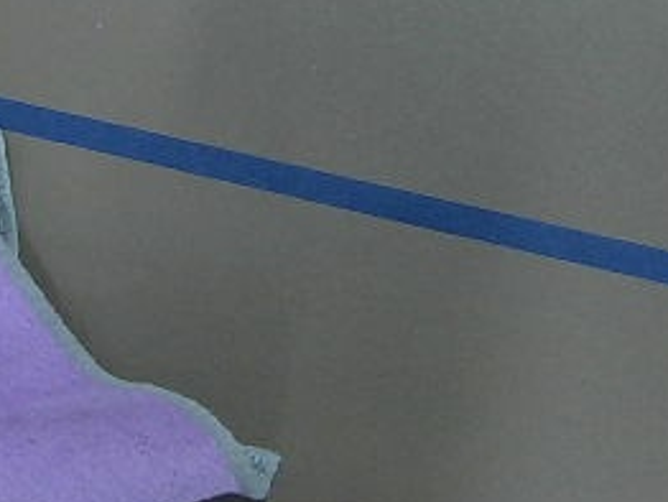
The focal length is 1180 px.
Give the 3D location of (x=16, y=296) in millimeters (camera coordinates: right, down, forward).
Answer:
(-97, 14, 359)

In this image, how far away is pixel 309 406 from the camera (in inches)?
14.42

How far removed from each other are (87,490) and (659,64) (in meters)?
0.209

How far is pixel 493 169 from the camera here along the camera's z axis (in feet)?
1.193

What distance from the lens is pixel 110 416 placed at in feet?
1.072

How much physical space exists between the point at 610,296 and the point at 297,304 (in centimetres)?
9.5

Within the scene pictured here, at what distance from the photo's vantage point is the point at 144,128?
373mm

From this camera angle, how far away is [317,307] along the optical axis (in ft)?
1.204

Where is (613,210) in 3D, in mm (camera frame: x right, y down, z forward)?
(85, -13, 361)

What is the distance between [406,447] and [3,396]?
12.2 centimetres

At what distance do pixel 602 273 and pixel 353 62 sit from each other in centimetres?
10.0

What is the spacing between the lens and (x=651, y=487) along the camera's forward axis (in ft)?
1.173

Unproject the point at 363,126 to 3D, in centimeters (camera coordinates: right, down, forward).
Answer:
(0.9, -3.9, 36.7)

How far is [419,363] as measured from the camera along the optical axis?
14.33 inches

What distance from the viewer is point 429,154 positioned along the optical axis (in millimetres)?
365

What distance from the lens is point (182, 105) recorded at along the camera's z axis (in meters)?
0.372

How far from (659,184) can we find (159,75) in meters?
0.159

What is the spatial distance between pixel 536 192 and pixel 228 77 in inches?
4.05
